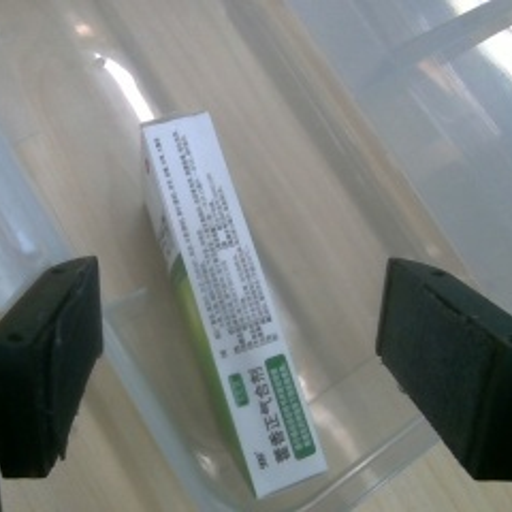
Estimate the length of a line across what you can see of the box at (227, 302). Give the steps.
Actual span ≈ 13.9 cm
Edges: (164, 120), (290, 485)
Span in the image = √((290 - 164)² + (485 - 120)²) = 386 px
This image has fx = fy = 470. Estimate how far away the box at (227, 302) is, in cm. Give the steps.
Depth = focal length · actual span / span in the image = 470 · 13.9 / 386 = 16.9 cm
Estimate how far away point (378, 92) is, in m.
0.301
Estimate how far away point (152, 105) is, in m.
0.282
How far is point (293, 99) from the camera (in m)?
0.293
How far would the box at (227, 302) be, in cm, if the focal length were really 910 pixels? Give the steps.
Depth = focal length · actual span / span in the image = 910 · 13.9 / 386 = 32.8 cm
